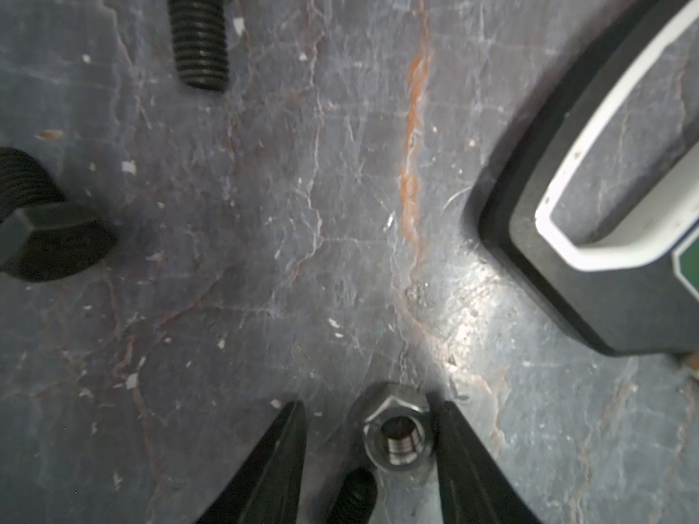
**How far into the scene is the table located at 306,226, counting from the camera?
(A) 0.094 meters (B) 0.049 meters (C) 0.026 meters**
(A) 0.094 meters

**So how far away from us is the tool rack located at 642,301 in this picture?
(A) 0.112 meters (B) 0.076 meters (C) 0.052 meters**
(B) 0.076 meters

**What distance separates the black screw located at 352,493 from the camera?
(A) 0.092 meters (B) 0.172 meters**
(A) 0.092 meters

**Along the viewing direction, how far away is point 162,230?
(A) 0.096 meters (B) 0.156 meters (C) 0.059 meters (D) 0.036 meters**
(A) 0.096 meters

